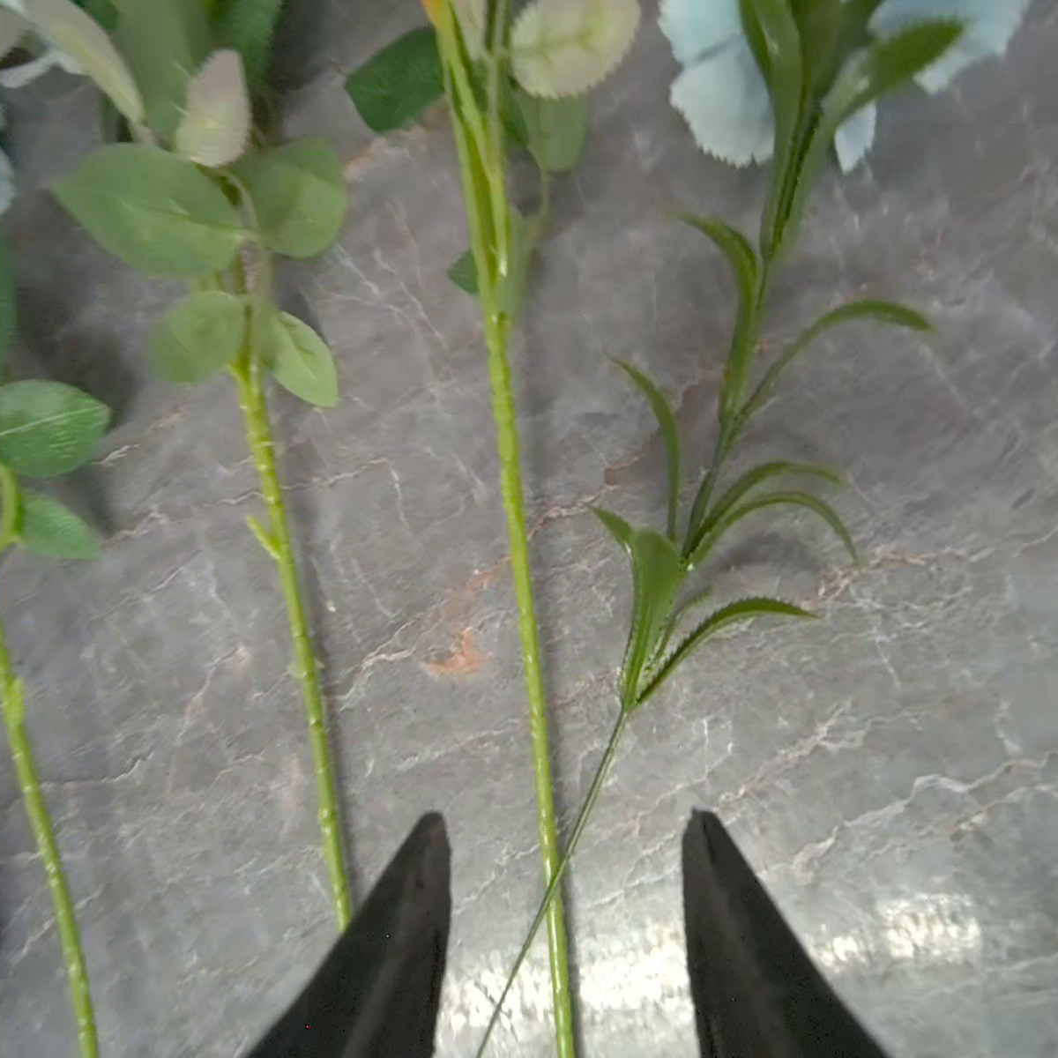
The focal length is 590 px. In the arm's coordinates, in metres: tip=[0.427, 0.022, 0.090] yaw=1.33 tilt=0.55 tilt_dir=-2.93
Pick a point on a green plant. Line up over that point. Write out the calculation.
Green plant: pixel (201, 204)
Spot straight below the gripper: (629, 725)
Error right in the picture ≈ -0.115 m
Error up in the picture ≈ 0.132 m
Picture right, in the arm's axes = (cos(yaw), sin(yaw)) = (cos(1.33), sin(1.33)) = (0.238, 0.971)
Picture up, in the arm's axes = (-sin(yaw), cos(yaw)) = (-0.971, 0.238)
Move = error right × picture right + error up × picture up = -0.115 × (0.238, 0.971) + 0.132 × (-0.971, 0.238) = (-0.156, -0.080) m
Target = tip + move = (0.427, 0.022) + (-0.156, -0.080) = (0.271, -0.058) m
Distance to move = √((-0.156)² + (-0.080)²) = 0.175 m
Lined up to begin with (within 0.02 m)? 0.175 ≥ 0.02, so no
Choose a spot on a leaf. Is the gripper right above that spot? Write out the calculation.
Leaf: pixel (142, 200)
Spot straight below the gripper: (629, 725)
Error right in the picture ≈ -0.121 m
Error up in the picture ≈ 0.129 m
Picture right, in the arm's axes = (cos(yaw), sin(yaw)) = (cos(1.33), sin(1.33)) = (0.238, 0.971)
Picture up, in the arm's axes = (-sin(yaw), cos(yaw)) = (-0.971, 0.238)
Move = error right × picture right + error up × picture up = -0.121 × (0.238, 0.971) + 0.129 × (-0.971, 0.238) = (-0.154, -0.087) m
Target = tip + move = (0.427, 0.022) + (-0.154, -0.087) = (0.273, -0.065) m
Distance to move = √((-0.154)² + (-0.087)²) = 0.177 m
Lined up (within 0.02 m)? 0.177 ≥ 0.02, so no
